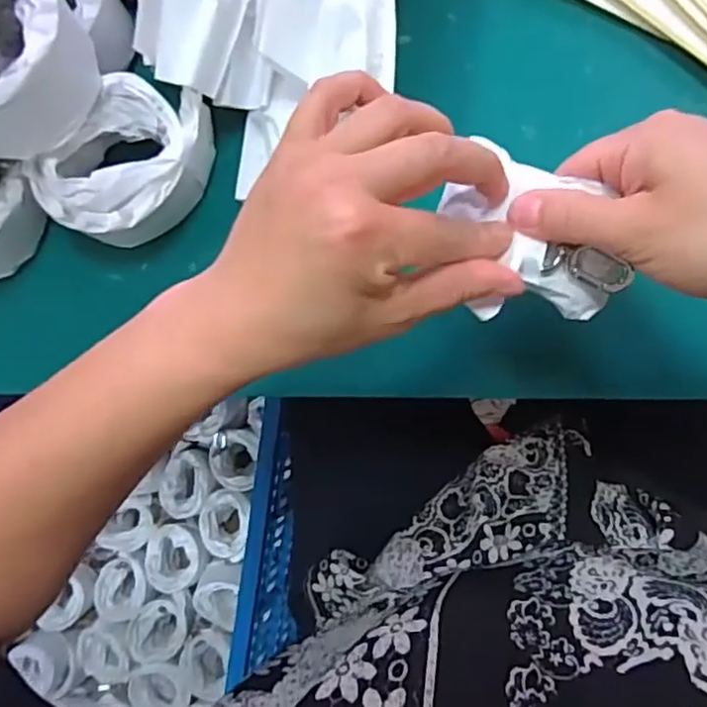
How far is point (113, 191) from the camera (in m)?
0.372
